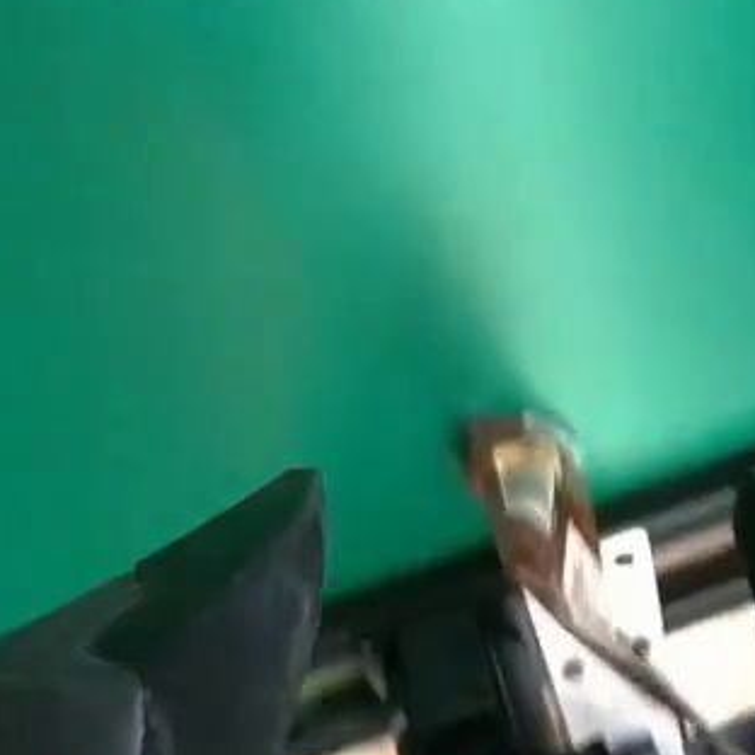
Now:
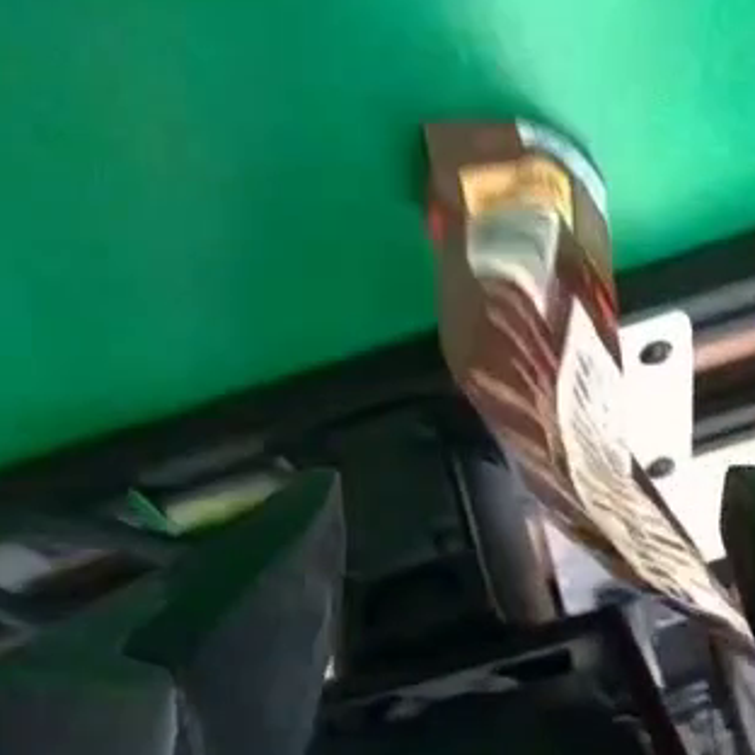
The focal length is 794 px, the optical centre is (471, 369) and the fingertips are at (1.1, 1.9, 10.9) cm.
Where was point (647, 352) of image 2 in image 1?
[619, 558]
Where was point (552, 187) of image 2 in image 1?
[549, 452]
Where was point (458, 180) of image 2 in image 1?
[489, 451]
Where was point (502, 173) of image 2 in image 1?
[511, 451]
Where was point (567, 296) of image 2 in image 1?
[563, 521]
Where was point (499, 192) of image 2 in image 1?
[516, 457]
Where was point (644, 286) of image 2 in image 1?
[613, 514]
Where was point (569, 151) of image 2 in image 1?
[558, 428]
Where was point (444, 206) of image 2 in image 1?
[481, 468]
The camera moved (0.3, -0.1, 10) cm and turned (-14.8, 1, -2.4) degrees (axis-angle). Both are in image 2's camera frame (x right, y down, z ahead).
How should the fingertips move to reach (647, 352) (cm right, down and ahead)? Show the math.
Same point in image 1: (619, 558)
Lens distortion: small
With the camera's turn undone = (619, 558) rotated by (14.8, -1, 2.4) degrees = (597, 355)
Parallax in x = 597 - 647 = -50 px
Pixels from centre = 597 - 471 = 126 px
Depth = (focal length × move right - pixels from centre × move ahead) / parallax = (794 × 0.3 - 126 × 10) / (-50) = (238.2 - 1260) / (-50) = -1021.8 / (-50) = 20.4 cm
Right of the camera = (x - centre x) × depth / focal length = (647 - 471) × 20.4 / 794 = 4.5 cm
Down from the camera = (y - centre y) × depth / focal length = (352 - 369) × 20.4 / 794 = -0.4 cm
Offset = (right, down, depth) - fingertips = (4.5, -0.4, 20.4) - (1.1, 1.9, 10.9) = (3.4, -2.3, 9.5) cm
If I closed now, would that point be between the fingertips? no
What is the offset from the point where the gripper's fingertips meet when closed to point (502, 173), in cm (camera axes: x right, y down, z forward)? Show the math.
Same point in image 1: (511, 451)
Lens distortion: small
With the camera's turn undone = (511, 451) rotated by (14.8, -1, 2.4) degrees = (498, 246)
Parallax in y = 246 - 173 = 73 px
Pixels from centre = 246 - 369 = -123 px
Depth = (focal length × move down - pixels from centre × move ahead) / parallax = (794 × (-0.1) - (-123) × 10) / 73 = (-79.4 - (-1230)) / 73 = 1150.6 / 73 = 15.8 cm
Right of the camera = (x - centre x) × depth / focal length = (502 - 471) × 15.8 / 794 = 0.6 cm
Down from the camera = (y - centre y) × depth / focal length = (173 - 369) × 15.8 / 794 = -3.9 cm
Offset = (right, down, depth) - fingertips = (0.6, -3.9, 15.8) - (1.1, 1.9, 10.9) = (-0.5, -5.8, 4.9) cm
If I closed now, would that point be between the fingertips? no
